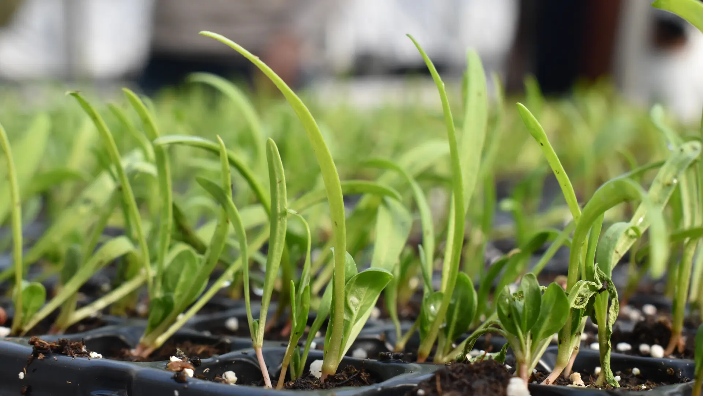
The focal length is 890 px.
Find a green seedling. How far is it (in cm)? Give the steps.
Position in the image: (333, 201)
Edges: (240, 46), (335, 370)
Apparent size = sqrt((335 - 240)^2 + (370 - 46)^2) = 338 px
Physical size: about 6.5 cm
Distance from the camera = focal length * physical size / apparent size = 890 * 6.5 / 338 = 17.1 cm
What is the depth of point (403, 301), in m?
0.247
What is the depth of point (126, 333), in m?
0.211
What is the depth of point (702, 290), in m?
0.219
